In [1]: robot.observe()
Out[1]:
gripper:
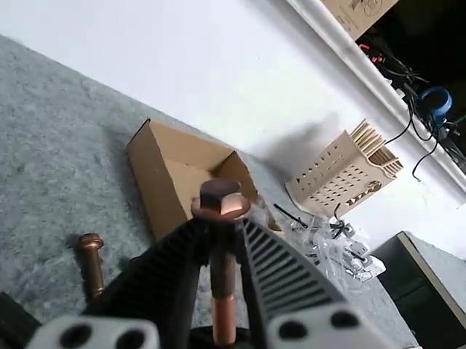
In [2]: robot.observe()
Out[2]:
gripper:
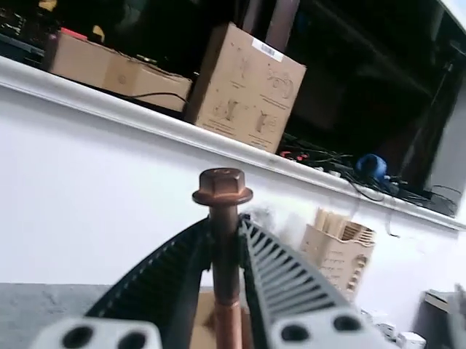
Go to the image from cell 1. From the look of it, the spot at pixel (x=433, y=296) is 1.16 m from the camera.
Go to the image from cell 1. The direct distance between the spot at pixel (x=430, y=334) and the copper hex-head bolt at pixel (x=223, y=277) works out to 1.35 m.
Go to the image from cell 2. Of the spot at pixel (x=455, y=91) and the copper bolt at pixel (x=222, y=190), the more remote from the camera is the spot at pixel (x=455, y=91).
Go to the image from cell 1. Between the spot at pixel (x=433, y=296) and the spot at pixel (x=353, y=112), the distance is 0.87 m.
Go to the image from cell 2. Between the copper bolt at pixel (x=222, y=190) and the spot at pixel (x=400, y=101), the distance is 1.22 m.
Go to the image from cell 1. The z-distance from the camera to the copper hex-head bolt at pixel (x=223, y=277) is 0.13 m.
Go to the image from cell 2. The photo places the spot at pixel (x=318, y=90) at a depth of 0.98 m.
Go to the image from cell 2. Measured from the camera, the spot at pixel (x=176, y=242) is 0.12 m away.
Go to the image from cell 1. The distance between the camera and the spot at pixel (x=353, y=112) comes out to 0.67 m.
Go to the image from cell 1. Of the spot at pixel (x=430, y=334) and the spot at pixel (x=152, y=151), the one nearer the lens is the spot at pixel (x=152, y=151).
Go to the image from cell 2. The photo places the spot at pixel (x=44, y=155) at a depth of 0.52 m.
